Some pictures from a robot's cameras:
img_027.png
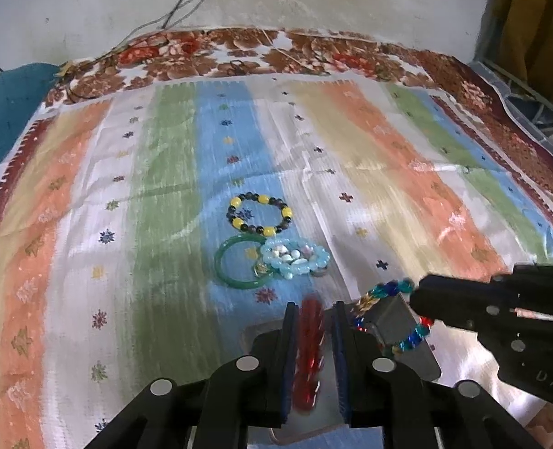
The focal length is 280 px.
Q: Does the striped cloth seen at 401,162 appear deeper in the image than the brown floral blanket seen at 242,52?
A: no
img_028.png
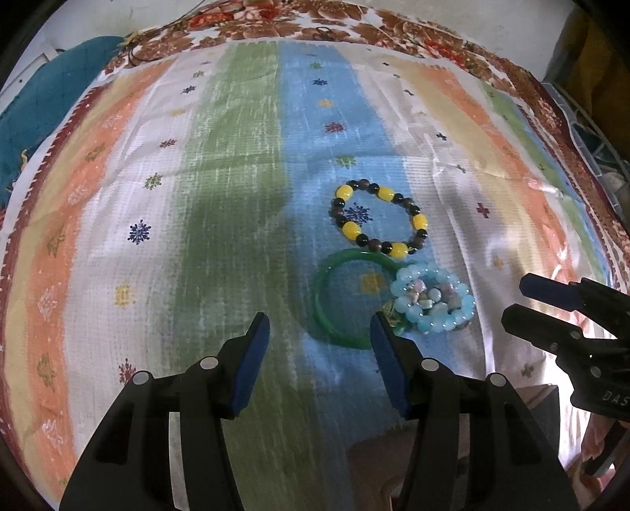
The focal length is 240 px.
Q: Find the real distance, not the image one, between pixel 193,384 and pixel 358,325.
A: Looks like 0.119 meters.
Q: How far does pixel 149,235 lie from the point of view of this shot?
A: About 0.164 meters from the camera.
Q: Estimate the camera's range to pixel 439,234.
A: Around 0.196 meters.
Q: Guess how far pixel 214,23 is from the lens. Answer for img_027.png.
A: It's roughly 0.755 meters from the lens.
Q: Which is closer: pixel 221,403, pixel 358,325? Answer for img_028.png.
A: Pixel 221,403 is nearer the lens.
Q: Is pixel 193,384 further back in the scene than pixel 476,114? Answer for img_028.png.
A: no
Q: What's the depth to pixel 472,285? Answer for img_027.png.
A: Estimated at 0.123 meters.
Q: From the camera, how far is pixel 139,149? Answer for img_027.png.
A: The depth is 0.436 meters.
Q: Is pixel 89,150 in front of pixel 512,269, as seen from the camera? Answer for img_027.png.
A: no
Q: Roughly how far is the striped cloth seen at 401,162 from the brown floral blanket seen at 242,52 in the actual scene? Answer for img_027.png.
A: My estimate is 0.601 meters.
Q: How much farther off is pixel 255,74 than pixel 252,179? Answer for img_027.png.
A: I'd say 0.278 meters.
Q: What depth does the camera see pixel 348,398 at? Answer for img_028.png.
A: Maybe 0.139 meters.
